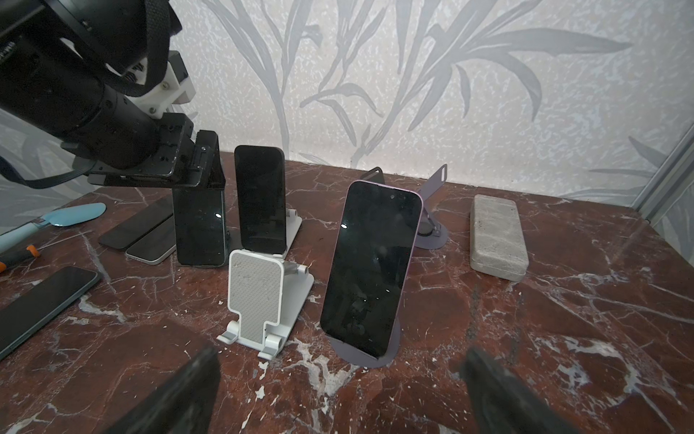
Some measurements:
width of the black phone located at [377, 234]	0.068 m
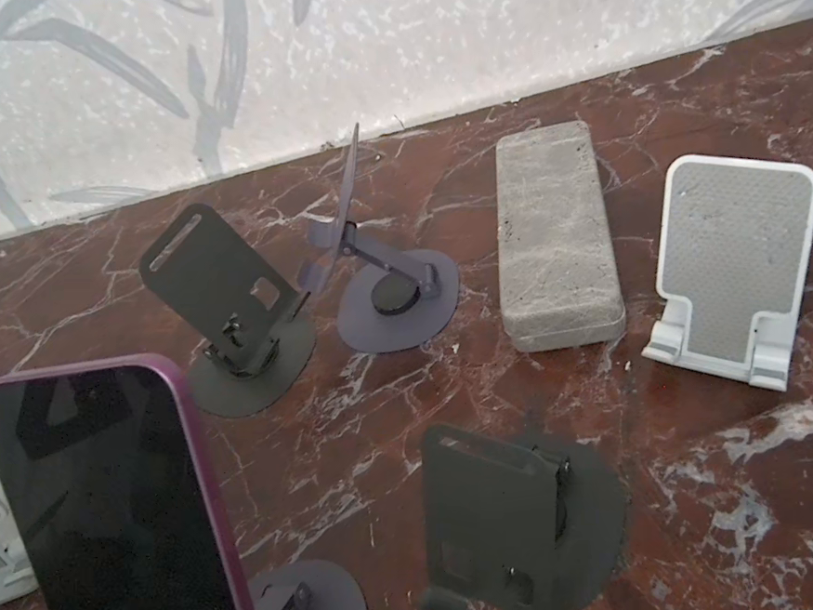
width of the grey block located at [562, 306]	0.064 m
